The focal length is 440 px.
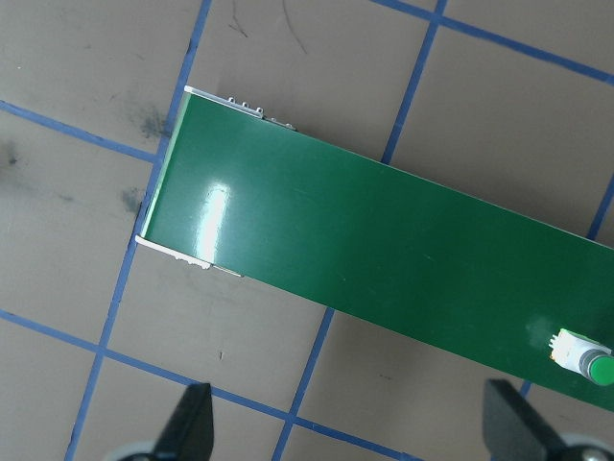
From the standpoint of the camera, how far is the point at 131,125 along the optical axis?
0.502 m

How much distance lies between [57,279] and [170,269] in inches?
5.42

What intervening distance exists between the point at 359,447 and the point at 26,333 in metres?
0.421

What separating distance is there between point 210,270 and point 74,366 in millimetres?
207

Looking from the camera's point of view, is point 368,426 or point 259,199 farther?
point 368,426

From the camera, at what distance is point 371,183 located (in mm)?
424

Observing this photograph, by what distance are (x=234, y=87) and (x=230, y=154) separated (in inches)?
4.14

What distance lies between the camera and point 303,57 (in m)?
0.485

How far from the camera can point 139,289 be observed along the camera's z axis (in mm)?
520

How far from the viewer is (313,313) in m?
0.512

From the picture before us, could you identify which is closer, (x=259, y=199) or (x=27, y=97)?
(x=259, y=199)

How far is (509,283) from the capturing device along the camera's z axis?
1.396 ft

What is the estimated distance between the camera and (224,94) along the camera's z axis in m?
0.494

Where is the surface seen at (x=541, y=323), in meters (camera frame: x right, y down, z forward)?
(0.221, 0.092, 0.428)

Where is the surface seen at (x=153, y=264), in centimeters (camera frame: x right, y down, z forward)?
(-18.4, 4.3, 51.6)

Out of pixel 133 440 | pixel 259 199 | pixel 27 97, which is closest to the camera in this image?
pixel 259 199

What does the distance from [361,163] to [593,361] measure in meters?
0.271

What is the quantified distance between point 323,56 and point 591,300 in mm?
367

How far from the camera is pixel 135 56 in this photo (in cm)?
49.4

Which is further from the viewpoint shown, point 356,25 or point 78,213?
point 78,213

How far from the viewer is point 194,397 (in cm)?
13.2

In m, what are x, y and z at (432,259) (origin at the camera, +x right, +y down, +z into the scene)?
(0.115, 0.031, 0.427)

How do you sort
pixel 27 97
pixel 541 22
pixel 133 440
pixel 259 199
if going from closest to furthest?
pixel 259 199, pixel 541 22, pixel 27 97, pixel 133 440
